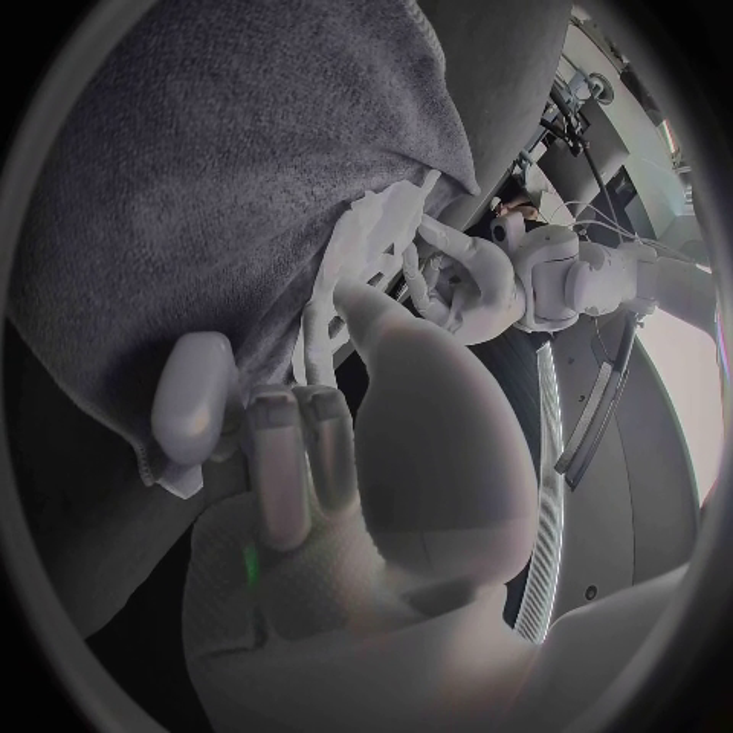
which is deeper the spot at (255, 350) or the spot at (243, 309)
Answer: The spot at (255, 350) is farther.
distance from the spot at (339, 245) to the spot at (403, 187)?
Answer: 52 mm or so.
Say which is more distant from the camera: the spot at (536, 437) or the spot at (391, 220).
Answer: The more distant is the spot at (536, 437).
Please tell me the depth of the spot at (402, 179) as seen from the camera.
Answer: Estimated at 102 mm.
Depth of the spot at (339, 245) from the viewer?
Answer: I'd say 111 mm.
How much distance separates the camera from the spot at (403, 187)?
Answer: It's about 109 mm away.
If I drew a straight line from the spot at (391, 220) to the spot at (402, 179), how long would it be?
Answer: Estimated: 30 mm.
